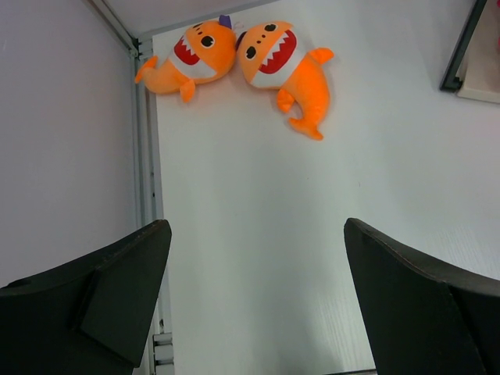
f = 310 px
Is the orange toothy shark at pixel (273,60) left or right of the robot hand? right
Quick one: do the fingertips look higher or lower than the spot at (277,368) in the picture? higher
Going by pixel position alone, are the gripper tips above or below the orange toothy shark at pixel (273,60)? below
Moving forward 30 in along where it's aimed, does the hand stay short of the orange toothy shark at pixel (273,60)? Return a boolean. false
